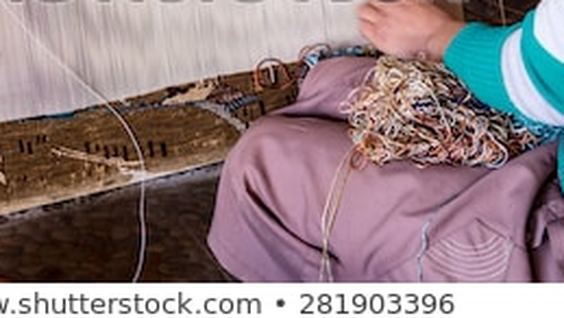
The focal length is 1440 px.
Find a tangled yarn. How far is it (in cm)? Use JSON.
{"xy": [430, 118], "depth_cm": 196.6}
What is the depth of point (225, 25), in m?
2.138
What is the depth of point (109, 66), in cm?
205.3
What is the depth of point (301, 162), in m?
1.962
